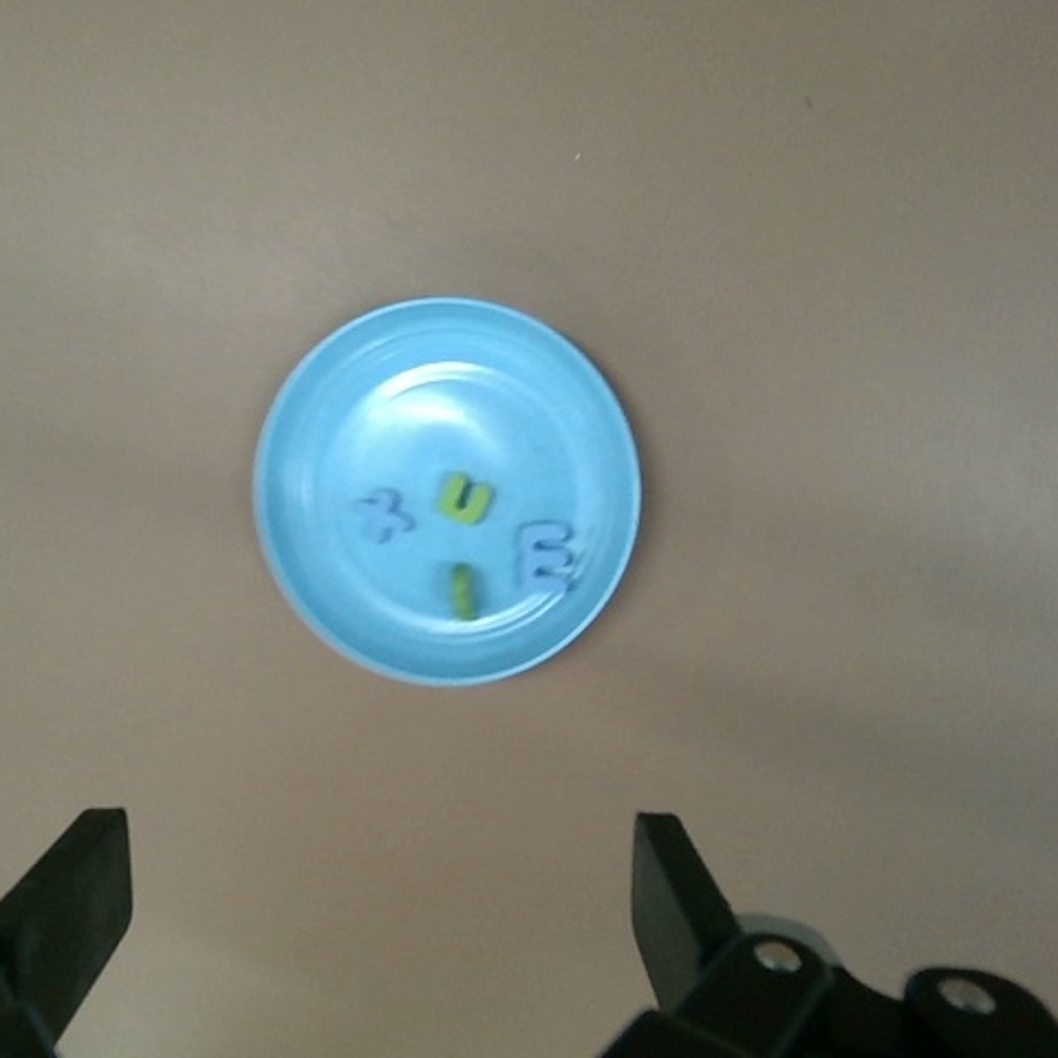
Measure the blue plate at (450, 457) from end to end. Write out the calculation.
Real size: about 19.8 cm
Endpoints: (360, 318), (534, 665)
Apparent size = sqrt((534 - 360)^2 + (665 - 318)^2) = 388 px
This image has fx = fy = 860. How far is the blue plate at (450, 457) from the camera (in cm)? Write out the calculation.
Distance = focal length * real size / apparent size = 860 * 19.8 / 388 = 43.9 cm
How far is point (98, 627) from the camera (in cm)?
51.5
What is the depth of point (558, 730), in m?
0.470
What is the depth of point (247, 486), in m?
0.483
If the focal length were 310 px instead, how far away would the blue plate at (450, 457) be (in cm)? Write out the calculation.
Distance = focal length * real size / apparent size = 310 * 19.8 / 388 = 15.8 cm
